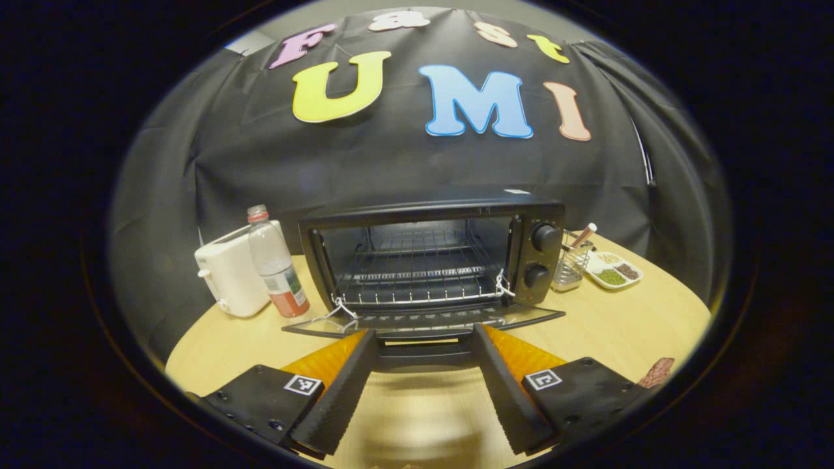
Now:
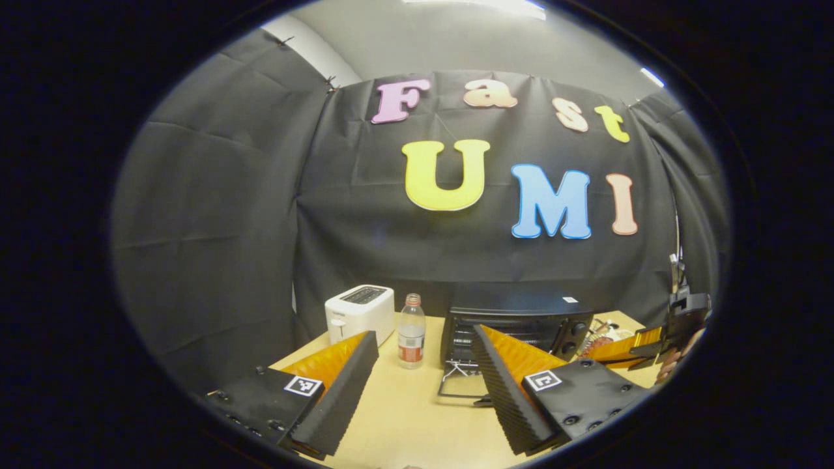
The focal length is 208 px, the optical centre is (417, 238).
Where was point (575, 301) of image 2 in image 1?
[524, 192]
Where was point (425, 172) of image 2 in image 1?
[314, 90]
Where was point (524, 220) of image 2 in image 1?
[441, 116]
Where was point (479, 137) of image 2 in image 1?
[380, 50]
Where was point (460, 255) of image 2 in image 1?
[361, 169]
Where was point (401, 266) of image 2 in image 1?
[295, 194]
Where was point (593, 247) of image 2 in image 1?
[539, 149]
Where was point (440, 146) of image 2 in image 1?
[334, 64]
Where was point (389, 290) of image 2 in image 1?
[274, 225]
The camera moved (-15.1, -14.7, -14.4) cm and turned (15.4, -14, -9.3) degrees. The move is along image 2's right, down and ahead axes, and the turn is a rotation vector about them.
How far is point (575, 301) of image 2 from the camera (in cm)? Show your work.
Match in image 1: (524, 192)
Lens distortion: too large to triangulate
Estimated depth ≈ 38.1 cm
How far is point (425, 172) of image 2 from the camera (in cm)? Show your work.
Match in image 1: (314, 90)
Lens distortion: too large to triangulate
Estimated depth ≈ 77.3 cm
